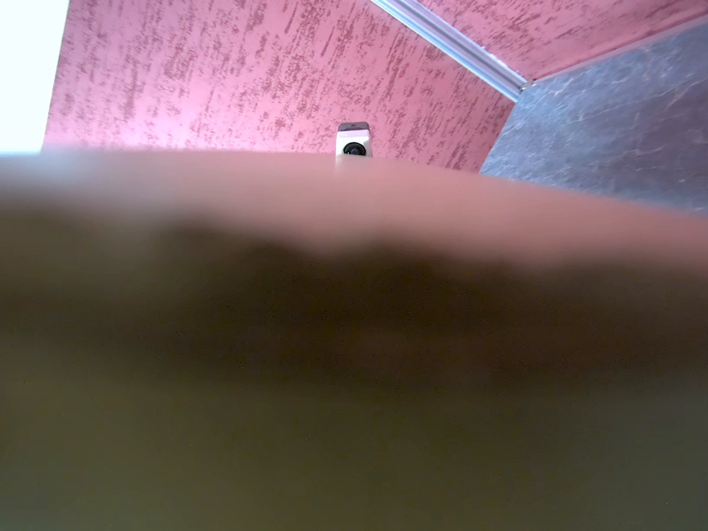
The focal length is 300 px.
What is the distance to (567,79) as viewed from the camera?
0.516m

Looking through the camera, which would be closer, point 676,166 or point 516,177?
point 676,166

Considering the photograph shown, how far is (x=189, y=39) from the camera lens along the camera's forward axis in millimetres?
658

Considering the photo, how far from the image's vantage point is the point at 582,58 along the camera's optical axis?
0.510 meters

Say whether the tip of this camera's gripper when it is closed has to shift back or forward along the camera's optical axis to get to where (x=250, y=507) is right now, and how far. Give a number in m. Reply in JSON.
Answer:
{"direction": "back", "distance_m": 0.045}

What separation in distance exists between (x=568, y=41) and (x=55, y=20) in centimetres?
101.4

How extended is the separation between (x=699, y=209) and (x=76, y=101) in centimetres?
106.9

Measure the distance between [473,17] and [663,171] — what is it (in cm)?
47.3

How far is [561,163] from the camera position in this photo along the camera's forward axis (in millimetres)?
452

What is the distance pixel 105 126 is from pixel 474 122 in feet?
2.876

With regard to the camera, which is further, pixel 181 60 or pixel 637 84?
pixel 181 60

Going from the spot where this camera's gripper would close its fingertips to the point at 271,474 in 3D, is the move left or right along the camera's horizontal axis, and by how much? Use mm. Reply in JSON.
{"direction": "left", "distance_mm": 18}

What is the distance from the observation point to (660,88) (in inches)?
13.39

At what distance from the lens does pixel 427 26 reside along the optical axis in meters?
0.650

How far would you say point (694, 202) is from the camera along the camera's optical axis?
0.266 meters

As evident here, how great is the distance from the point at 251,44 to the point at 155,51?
20.4 centimetres

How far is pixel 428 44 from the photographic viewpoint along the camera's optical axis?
67.9cm

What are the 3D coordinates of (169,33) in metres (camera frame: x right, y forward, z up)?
(-0.397, 0.654, 0.471)

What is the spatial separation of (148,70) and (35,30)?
8.50 inches

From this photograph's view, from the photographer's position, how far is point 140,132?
0.711m

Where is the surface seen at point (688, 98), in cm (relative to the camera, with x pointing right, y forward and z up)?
(36.8, 30.4, 17.1)

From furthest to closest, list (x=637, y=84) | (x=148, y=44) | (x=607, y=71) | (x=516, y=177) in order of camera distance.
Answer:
(x=148, y=44)
(x=516, y=177)
(x=607, y=71)
(x=637, y=84)

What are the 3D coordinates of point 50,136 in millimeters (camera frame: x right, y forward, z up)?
(-685, 704, 274)

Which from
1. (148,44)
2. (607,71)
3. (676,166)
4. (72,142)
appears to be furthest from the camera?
(72,142)

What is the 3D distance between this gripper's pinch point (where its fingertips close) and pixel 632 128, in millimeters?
485

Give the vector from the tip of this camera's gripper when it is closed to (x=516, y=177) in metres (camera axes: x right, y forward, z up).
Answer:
(0.309, 0.457, 0.206)

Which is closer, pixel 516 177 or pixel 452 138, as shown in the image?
pixel 516 177
